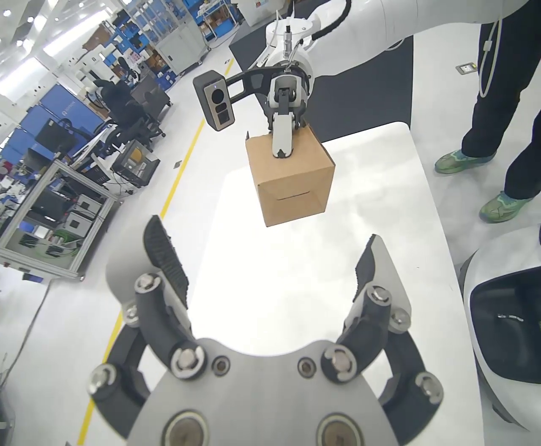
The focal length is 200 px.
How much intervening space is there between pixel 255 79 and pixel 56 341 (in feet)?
10.645

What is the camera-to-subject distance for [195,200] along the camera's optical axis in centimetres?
200.5

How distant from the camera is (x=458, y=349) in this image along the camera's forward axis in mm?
276

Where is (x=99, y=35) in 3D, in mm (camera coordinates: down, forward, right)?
(-5395, 5101, -4657)

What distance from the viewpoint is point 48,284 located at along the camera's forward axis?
110.96 inches

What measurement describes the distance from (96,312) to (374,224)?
256.1 centimetres

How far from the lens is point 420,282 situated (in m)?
0.342

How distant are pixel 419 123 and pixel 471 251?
88.7 cm

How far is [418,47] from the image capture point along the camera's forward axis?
5.219 ft

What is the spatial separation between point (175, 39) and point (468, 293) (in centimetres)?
650.5

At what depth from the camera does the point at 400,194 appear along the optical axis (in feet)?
1.408

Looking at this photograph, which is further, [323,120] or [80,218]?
[80,218]

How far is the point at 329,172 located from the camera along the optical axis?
8.38 inches

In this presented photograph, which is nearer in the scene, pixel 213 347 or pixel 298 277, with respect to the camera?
pixel 213 347

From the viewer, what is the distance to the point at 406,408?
0.061m

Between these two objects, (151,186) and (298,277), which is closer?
(298,277)

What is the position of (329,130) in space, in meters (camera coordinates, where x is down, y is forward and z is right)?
(-0.561, 1.181, 0.386)
